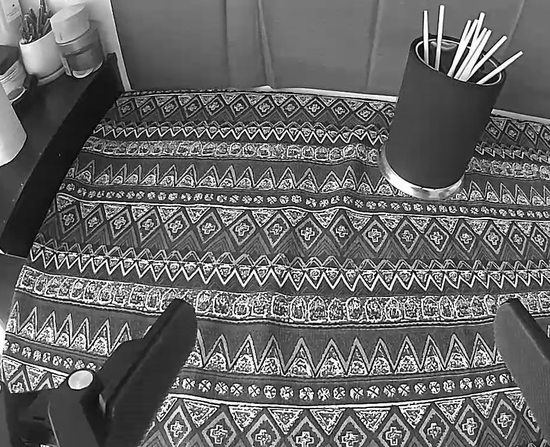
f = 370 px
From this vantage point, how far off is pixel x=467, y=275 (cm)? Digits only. 36
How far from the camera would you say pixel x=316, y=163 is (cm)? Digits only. 45
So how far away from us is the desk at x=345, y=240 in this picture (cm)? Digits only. 38
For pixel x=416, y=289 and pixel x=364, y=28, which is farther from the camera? pixel x=364, y=28
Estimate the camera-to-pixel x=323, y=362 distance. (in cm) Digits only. 31
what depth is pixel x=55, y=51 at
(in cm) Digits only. 44
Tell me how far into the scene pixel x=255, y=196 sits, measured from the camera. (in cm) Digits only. 43
